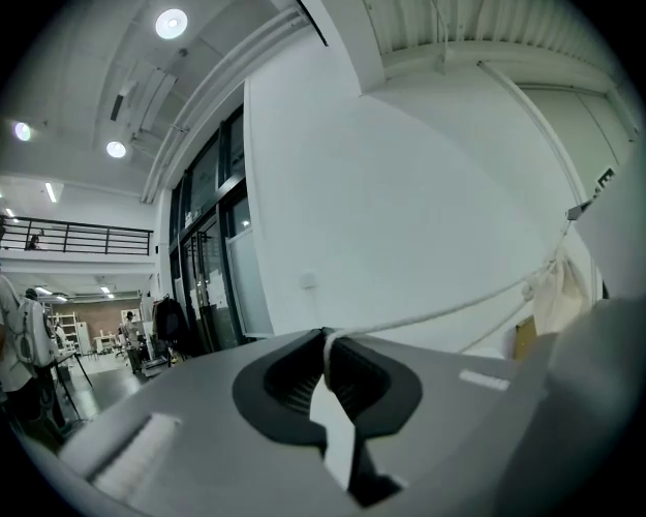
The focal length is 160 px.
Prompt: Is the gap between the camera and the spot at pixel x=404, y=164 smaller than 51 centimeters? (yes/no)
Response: No.

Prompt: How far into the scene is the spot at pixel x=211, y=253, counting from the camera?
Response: 212.7 centimeters.

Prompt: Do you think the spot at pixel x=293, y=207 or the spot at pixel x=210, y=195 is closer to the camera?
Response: The spot at pixel x=293, y=207.

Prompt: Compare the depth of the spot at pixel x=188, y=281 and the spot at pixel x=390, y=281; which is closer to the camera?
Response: The spot at pixel x=390, y=281.

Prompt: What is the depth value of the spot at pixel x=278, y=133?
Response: 113.5 centimeters.

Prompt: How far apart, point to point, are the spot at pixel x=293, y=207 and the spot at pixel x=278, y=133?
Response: 78.5 centimeters.

